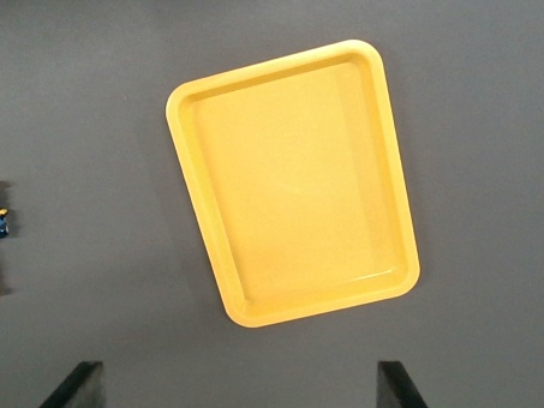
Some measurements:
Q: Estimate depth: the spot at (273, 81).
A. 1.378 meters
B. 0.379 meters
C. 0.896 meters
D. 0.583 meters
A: D.
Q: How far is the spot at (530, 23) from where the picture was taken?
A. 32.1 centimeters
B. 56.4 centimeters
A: B.
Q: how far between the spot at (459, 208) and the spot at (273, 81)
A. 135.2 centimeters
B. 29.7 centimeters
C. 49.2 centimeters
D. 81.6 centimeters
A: B.
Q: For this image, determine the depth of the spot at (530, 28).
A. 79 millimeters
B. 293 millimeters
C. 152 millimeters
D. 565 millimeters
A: D.
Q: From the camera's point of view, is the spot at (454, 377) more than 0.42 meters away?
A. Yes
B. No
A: A.
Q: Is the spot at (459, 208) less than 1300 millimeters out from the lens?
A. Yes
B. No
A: A.
